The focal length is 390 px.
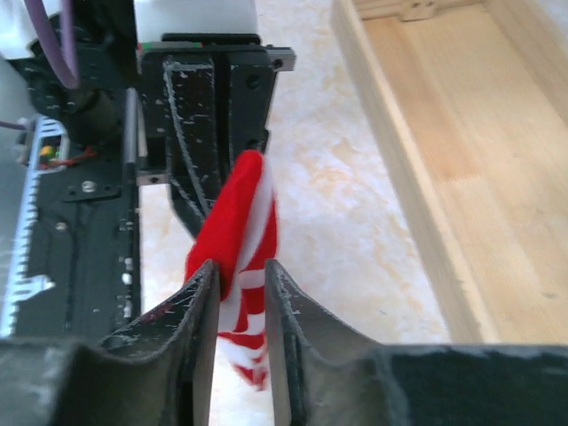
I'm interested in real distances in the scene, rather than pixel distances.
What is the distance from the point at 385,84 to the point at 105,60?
0.299m

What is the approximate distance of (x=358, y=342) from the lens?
7.7cm

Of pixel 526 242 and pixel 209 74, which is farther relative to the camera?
pixel 526 242

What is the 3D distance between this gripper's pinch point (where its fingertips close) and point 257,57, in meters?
0.099

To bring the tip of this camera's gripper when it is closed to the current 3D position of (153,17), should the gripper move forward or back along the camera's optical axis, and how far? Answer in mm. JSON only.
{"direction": "forward", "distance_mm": 23}

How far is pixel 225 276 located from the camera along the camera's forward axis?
157mm

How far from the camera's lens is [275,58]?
19.5 cm

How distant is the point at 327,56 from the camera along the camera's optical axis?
0.536 m

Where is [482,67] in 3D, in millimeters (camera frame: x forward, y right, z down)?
(518, 256, -188)

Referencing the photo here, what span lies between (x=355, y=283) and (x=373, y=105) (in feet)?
0.693

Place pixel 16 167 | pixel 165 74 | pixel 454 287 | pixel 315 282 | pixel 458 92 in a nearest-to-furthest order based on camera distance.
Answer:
pixel 165 74 < pixel 454 287 < pixel 315 282 < pixel 16 167 < pixel 458 92

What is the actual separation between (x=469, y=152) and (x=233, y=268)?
389mm

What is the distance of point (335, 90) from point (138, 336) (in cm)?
48.0

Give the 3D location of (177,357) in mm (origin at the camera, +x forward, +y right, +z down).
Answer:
(67, -19, 26)

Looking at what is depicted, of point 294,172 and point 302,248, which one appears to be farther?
point 294,172

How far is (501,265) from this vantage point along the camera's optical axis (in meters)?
0.391

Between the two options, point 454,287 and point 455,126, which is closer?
point 454,287

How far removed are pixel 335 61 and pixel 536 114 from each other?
252 mm

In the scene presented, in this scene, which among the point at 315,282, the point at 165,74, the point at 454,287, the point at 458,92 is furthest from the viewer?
the point at 458,92

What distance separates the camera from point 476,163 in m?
0.448

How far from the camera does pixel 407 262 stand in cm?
39.7

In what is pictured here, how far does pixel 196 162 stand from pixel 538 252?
14.47 inches

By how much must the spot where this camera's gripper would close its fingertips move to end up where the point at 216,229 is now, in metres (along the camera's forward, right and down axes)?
(0.008, -0.011, -0.015)

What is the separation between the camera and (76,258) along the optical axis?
1.275 ft

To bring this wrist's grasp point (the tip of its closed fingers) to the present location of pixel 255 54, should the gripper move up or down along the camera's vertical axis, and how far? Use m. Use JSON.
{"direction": "up", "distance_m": 0.096}

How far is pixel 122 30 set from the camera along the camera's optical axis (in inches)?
10.16

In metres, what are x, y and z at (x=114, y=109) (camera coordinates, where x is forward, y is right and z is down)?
(0.465, -0.213, -0.130)
